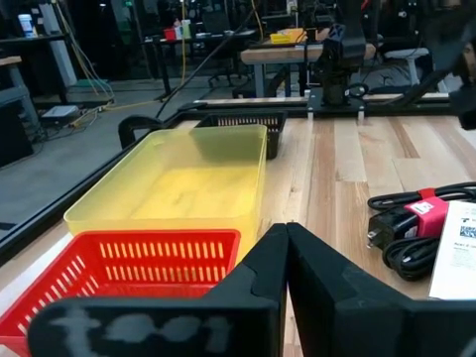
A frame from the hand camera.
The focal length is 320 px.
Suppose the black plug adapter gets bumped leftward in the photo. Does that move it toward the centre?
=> yes
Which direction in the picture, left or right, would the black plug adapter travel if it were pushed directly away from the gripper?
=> right
